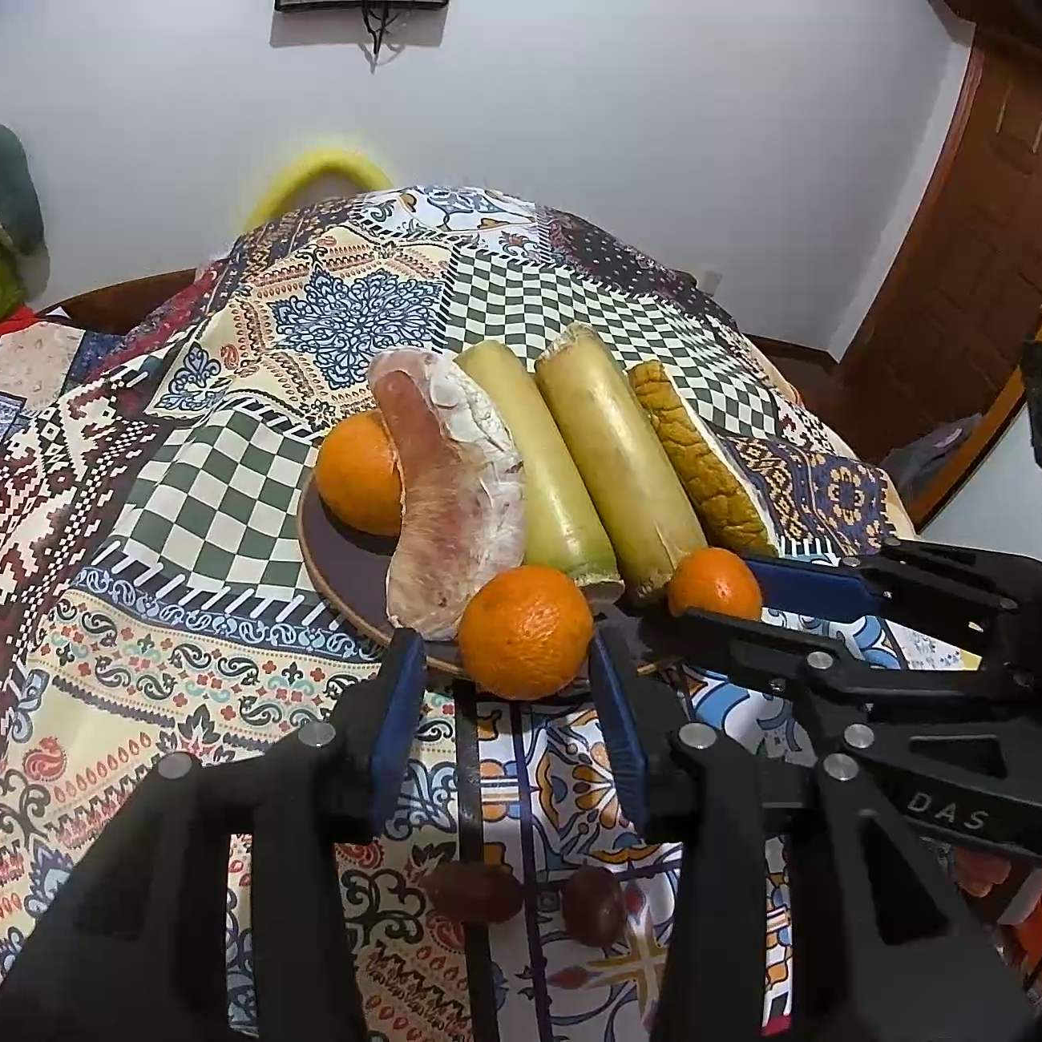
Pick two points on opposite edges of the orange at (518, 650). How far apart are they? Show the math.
Actual size ≈ 3.8 cm
Edges: (503, 696), (546, 567)
Apparent size = √((546 - 503)² + (696 - 567)²) = 136 px
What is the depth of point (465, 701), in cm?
15.6
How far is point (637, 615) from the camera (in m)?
0.176
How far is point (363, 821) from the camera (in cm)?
6.4
